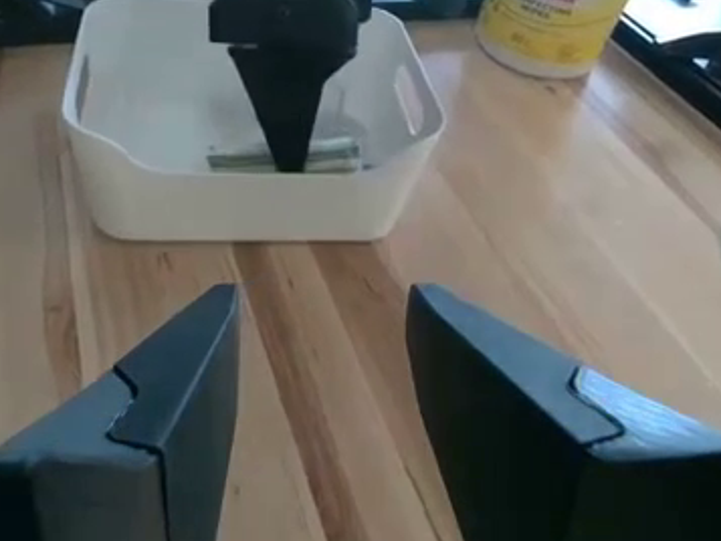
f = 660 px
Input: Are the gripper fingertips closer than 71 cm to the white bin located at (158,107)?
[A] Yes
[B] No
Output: [A]
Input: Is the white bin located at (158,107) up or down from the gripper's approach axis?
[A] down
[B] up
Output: [A]
